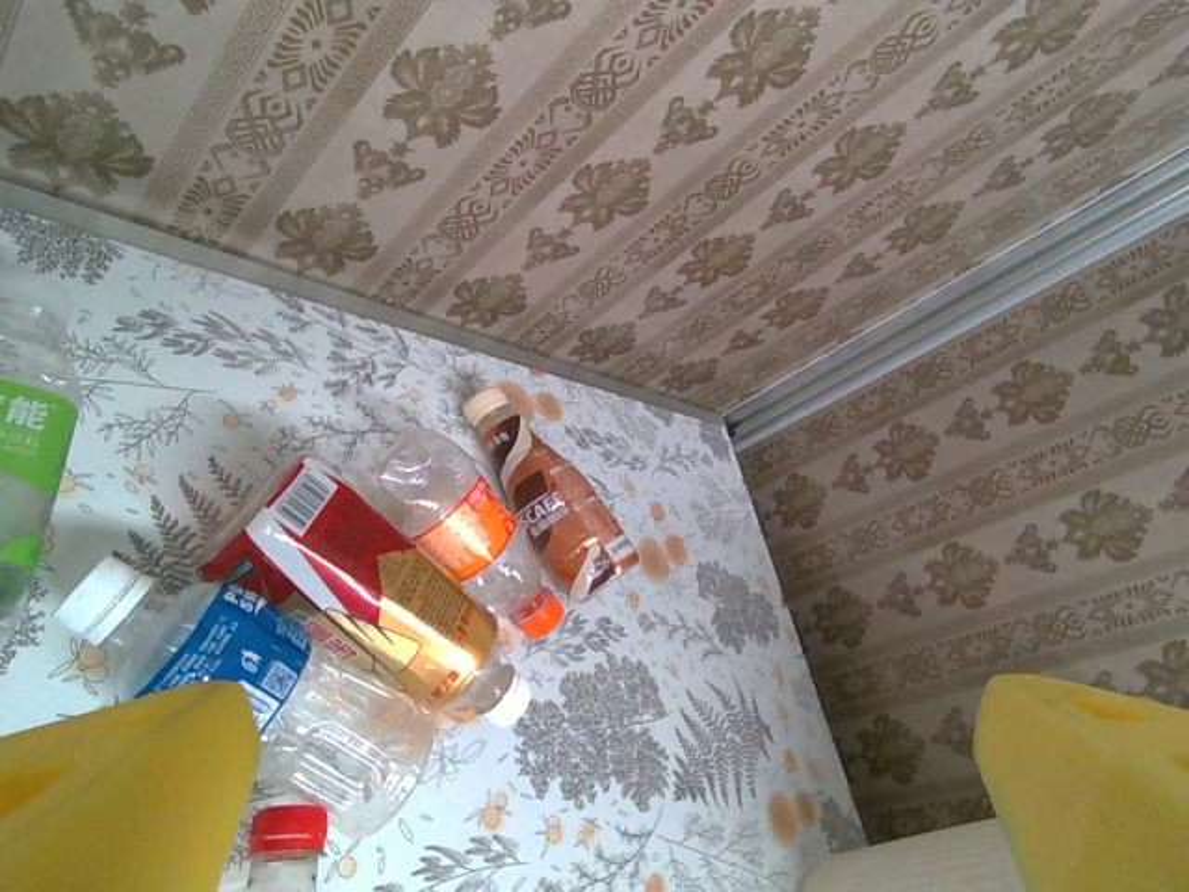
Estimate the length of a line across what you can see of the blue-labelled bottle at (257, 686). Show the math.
Real size ≈ 15.7 cm
Opposite edges: (82, 581), (414, 782)
Size in pixels = sqrt((414 - 82)^2 + (782 - 581)^2) = 388 px
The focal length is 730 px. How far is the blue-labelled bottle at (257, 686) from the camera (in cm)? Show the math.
Depth = focal length * real size / size in pixels = 730 * 15.7 / 388 = 29.5 cm
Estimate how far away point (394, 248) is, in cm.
50.8
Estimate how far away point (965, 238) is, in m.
0.681
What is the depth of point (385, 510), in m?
0.416
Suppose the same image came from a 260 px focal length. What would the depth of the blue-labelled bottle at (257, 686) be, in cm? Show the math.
Depth = focal length * real size / size in pixels = 260 * 15.7 / 388 = 10.5 cm
